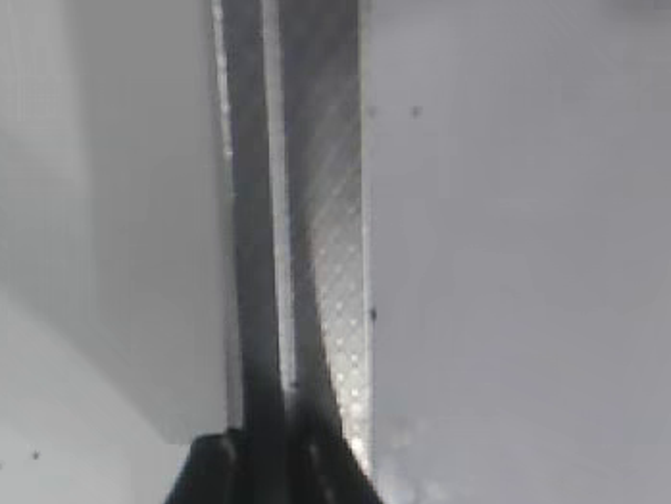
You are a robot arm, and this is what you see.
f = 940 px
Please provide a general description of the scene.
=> The image is a blurry view of pale grey surfaces divided by a long, dark grey and silvery strip that runs from top to bottom. Black shapes appear at the bottom edge, and a few small dark specks are scattered over the pale areas. A soft shadow falls across the left side.
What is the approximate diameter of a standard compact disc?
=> Approximately 12 centimetres.
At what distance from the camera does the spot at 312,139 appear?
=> 11.0 cm
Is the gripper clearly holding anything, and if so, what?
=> Nothing that can be clearly discerned.
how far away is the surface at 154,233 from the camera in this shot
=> 11.2 cm
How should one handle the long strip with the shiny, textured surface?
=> Gently, avoiding scratches and sharp edges.
